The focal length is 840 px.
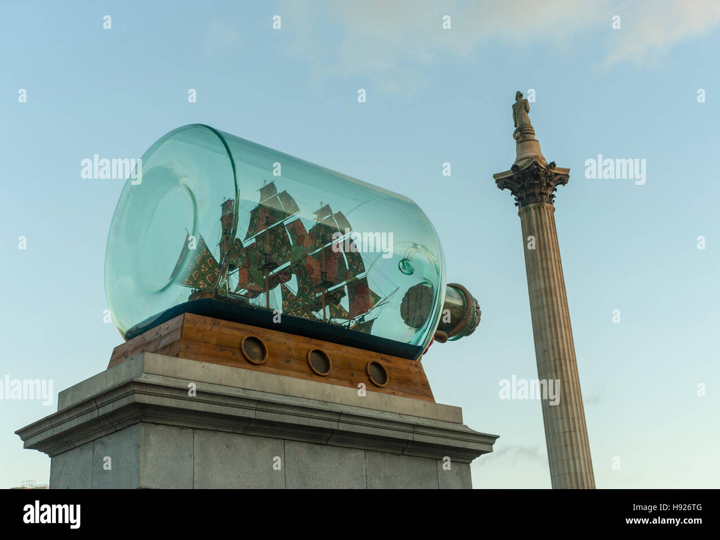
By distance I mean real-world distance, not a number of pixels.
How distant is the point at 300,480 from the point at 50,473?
2091 mm

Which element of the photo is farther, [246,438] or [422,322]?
[422,322]

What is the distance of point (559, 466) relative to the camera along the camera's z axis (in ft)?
108

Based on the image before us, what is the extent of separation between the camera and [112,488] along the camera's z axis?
599cm

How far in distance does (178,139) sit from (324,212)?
1.45 m

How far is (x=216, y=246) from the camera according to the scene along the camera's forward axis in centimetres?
680

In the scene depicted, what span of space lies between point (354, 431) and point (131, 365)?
189 centimetres

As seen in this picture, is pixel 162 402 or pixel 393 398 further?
pixel 393 398

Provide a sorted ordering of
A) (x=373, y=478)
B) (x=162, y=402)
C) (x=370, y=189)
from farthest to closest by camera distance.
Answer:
(x=370, y=189)
(x=373, y=478)
(x=162, y=402)

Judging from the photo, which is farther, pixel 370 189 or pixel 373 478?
pixel 370 189

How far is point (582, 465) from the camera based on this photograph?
32349mm

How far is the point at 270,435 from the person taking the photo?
6.55 metres

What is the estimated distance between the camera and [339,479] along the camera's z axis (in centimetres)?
684

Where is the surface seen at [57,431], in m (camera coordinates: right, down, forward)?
(-2.40, 1.28, 6.70)

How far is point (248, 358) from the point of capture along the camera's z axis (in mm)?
6757

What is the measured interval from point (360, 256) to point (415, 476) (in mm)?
2042

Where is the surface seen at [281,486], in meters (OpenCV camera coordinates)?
(-0.60, 1.65, 6.46)

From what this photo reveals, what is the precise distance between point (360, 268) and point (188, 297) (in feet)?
5.67

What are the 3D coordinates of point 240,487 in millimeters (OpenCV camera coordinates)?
(-882, 1609, 6237)

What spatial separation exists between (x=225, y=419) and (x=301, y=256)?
69.7 inches

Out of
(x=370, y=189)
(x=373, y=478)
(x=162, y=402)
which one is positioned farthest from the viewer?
(x=370, y=189)

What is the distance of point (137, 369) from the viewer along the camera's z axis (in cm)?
615

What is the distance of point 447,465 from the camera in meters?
7.71
